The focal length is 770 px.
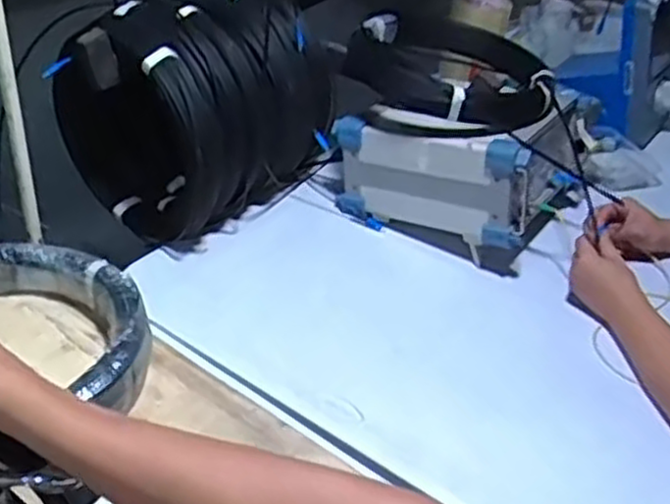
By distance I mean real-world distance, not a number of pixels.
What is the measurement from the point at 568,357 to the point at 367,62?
490mm

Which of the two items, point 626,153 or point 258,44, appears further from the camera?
point 626,153

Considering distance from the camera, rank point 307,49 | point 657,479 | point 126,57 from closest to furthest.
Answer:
point 657,479 < point 126,57 < point 307,49

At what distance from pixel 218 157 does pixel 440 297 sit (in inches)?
14.25

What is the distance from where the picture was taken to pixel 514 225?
1.09 m

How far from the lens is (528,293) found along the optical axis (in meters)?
1.10

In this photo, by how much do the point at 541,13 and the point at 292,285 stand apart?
1.01m

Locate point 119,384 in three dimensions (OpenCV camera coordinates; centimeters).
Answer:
(-21.8, 13.4, 76.6)

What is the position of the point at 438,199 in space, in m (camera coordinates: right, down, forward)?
(0.147, -0.074, 1.122)

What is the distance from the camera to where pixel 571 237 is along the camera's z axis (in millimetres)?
1187

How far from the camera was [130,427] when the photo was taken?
0.39 meters

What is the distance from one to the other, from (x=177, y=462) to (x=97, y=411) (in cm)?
6.0

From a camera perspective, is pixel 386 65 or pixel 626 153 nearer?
pixel 386 65

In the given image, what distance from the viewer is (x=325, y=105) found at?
1.25 meters

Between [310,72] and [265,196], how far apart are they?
19.8 centimetres

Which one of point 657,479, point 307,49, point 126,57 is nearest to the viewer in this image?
point 657,479

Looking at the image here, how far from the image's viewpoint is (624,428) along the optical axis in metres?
0.93

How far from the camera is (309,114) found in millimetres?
1200

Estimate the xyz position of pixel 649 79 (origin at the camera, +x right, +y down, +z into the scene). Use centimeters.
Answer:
(56.2, -30.7, 142.6)

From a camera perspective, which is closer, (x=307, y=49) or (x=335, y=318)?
(x=335, y=318)

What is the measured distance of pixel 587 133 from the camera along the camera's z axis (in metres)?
1.23

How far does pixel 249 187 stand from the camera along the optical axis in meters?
1.10

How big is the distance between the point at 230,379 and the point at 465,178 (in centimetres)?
43.4
